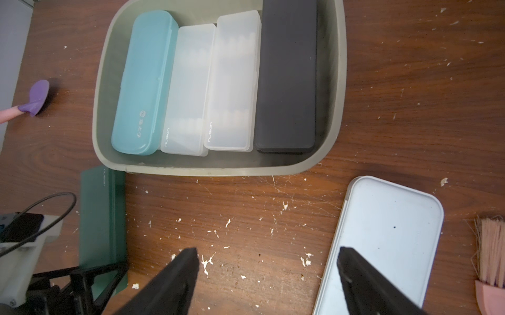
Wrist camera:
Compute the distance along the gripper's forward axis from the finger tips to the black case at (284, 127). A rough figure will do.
Something like 14 centimeters.
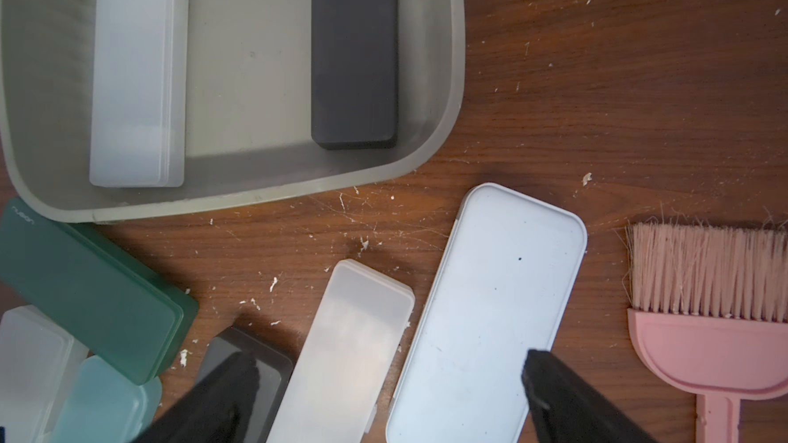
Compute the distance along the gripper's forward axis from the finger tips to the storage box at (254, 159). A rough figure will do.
Something like 19 centimeters.
